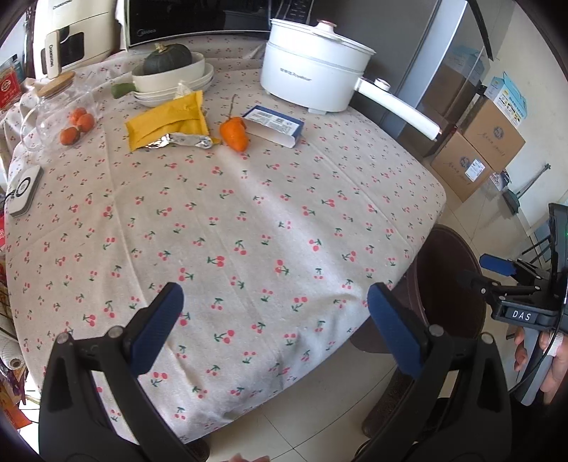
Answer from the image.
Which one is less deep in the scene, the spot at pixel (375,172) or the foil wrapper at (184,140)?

It looks like the foil wrapper at (184,140) is nearer.

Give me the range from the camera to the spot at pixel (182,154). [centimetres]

That's 28.1 centimetres.

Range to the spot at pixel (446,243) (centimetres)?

Its depth is about 36.7 centimetres.

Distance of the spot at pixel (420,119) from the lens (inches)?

I'd estimate 13.6 inches.

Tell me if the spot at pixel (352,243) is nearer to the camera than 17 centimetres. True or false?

False.

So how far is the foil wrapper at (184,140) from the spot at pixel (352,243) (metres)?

Just about 0.260 metres.

